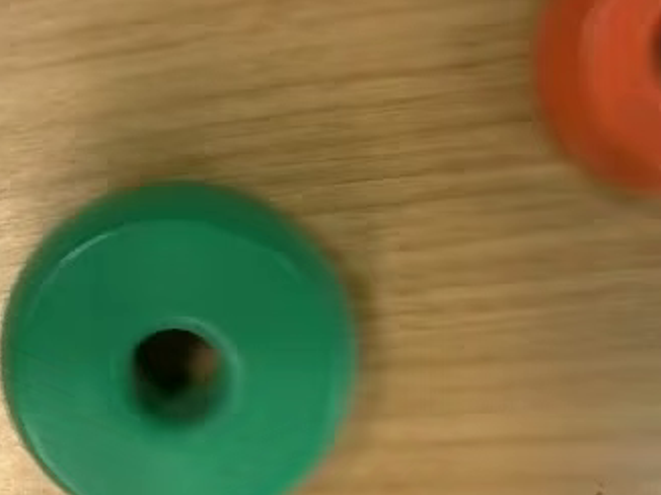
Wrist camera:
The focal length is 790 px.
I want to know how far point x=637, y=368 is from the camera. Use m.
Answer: 0.152
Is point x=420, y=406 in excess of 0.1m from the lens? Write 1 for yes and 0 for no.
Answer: 1
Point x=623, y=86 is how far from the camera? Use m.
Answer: 0.121
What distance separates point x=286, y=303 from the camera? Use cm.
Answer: 11.9
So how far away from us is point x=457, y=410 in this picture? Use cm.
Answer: 14.9
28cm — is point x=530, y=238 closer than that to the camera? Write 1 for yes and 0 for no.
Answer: 1
